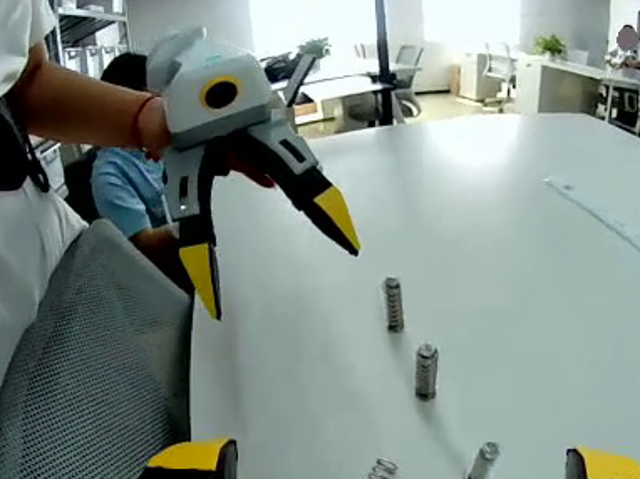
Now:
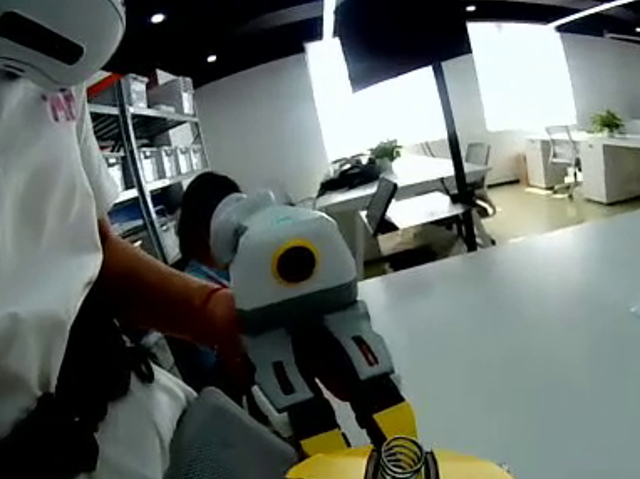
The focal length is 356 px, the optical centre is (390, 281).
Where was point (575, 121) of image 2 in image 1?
[517, 42]
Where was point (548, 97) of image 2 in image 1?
[494, 19]
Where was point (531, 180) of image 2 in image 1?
[462, 90]
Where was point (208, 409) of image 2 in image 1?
[100, 239]
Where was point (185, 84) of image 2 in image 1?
out of view
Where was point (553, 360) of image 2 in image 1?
[465, 212]
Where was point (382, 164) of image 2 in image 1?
[311, 61]
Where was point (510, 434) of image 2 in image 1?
[416, 271]
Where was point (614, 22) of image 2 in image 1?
out of view
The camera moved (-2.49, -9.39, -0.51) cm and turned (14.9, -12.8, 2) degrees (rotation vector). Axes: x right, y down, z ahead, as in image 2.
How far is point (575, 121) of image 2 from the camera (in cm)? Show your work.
Same point in image 1: (517, 42)
Lens distortion: too large to triangulate
Depth ~ 437.9 cm
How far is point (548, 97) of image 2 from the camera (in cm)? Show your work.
Same point in image 1: (494, 19)
Lens distortion: too large to triangulate
Depth ~ 424.4 cm
